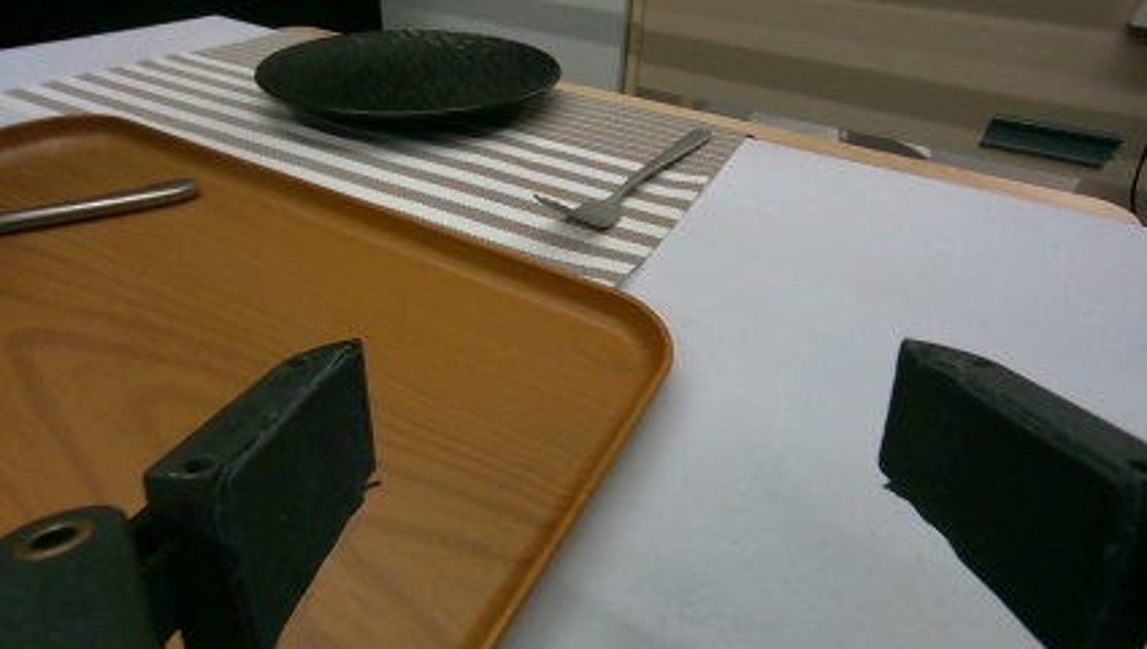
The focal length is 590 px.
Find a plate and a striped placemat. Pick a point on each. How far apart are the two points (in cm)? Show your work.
Plate: at (407, 74), depth ≈ 44.2 cm
Striped placemat: at (461, 177), depth ≈ 32.7 cm
Offset across the image ≈ 12.4 cm
Depth offset = 44.2 - 32.7 = 11.5 cm
Straight-line distance = sqrt(offset across the image^2 + depth offset^2) = sqrt(12.4^2 + 11.5^2) = 16.9 cm
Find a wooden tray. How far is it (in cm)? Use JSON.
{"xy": [160, 301], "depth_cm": 22.0}
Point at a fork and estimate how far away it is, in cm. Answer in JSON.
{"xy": [599, 212], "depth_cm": 29.9}
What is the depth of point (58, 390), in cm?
18.2
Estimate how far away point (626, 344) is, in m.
0.217
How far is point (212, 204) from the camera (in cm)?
28.2
